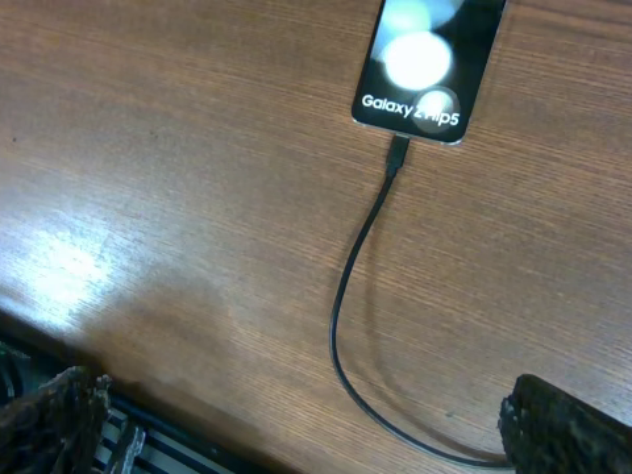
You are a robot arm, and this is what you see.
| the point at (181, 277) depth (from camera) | 31.8 cm. |
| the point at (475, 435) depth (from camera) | 26.2 cm. |
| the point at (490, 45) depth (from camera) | 24.7 cm. |
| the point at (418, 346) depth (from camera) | 27.0 cm. |
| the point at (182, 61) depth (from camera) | 31.1 cm. |
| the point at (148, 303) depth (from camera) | 32.7 cm. |
